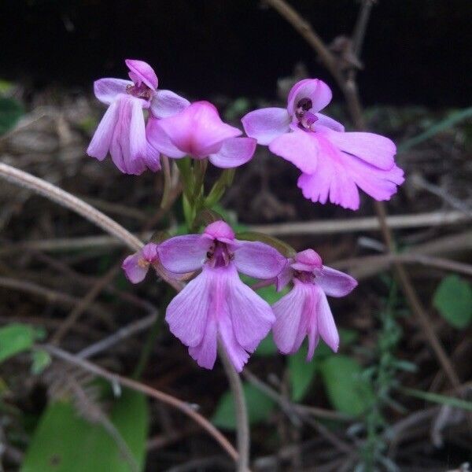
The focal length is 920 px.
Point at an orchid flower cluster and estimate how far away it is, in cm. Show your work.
Position in the image: (219, 246)
Edges: (144, 62), (311, 357)
Size in pixels = √((311 − 144)² + (357 − 62)²) = 339 px
Actual size ≈ 7.2 cm
Depth = focal length × actual size / size in pixels = 920 × 7.2 / 339 = 19.5 cm
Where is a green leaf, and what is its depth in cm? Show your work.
Position in the image: (253, 406)
Edges: (212, 418), (272, 400)
Size in pixels = √((272 − 212)² + (418 − 400)²) = 63 px
Actual size ≈ 2.2 cm
Depth = focal length × actual size / size in pixels = 920 × 2.2 / 63 = 32.1 cm
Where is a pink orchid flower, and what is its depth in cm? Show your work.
Position in the image: (326, 148)
Edges: (261, 108), (392, 193)
Size in pixels = √((392 − 261)² + (193 − 108)²) = 156 px
Actual size ≈ 3.3 cm
Depth = focal length × actual size / size in pixels = 920 × 3.3 / 156 = 19.5 cm
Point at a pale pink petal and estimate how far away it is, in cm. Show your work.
Position in the image: (247, 312)
Edges: (230, 264), (258, 344)
Size in pixels = √((258 − 230)² + (344 − 264)²) = 85 px
Actual size ≈ 1.7 cm
Depth = focal length × actual size / size in pixels = 920 × 1.7 / 85 = 18.4 cm
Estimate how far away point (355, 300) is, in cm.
36.8
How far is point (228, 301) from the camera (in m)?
0.194
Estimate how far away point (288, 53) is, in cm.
34.5
